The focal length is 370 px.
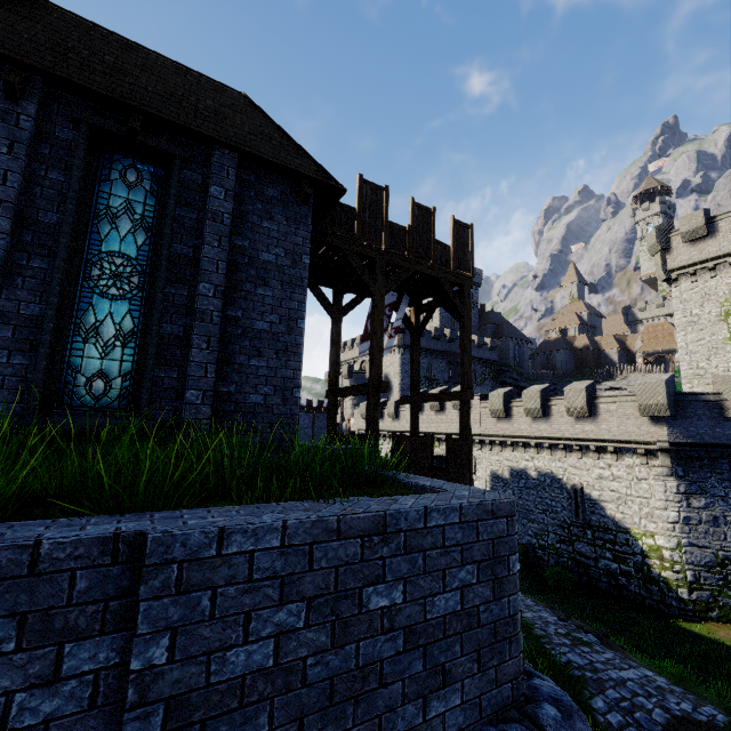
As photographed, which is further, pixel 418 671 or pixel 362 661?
pixel 418 671

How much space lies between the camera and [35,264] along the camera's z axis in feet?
18.4

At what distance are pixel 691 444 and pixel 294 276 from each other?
71.6ft

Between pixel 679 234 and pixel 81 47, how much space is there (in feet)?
109

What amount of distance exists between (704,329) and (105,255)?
32.3 metres

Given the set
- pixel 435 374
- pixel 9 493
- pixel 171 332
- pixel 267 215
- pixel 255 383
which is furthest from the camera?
pixel 435 374

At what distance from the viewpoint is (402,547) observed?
10.2 feet

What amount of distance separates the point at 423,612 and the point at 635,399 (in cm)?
2223

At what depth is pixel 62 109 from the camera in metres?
6.04

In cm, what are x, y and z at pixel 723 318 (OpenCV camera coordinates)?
(2293, -304, 2341)

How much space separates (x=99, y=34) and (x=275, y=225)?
539 cm

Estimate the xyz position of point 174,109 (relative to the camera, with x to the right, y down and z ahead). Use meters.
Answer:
(-3.65, -4.89, 6.97)

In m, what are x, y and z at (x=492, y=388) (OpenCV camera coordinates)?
(20.84, 3.83, 59.81)

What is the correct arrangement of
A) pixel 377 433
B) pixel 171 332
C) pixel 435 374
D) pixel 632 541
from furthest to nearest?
pixel 435 374
pixel 632 541
pixel 377 433
pixel 171 332

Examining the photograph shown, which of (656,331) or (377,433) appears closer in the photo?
(377,433)

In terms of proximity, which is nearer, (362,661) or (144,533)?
(144,533)

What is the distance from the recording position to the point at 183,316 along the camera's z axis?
21.6 ft

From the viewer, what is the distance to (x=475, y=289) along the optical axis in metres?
69.2

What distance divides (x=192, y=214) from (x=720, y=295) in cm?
3119

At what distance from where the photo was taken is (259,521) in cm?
257

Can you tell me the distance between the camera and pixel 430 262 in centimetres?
1274

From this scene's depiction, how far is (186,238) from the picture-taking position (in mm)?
6773

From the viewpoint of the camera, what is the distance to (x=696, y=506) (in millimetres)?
18422
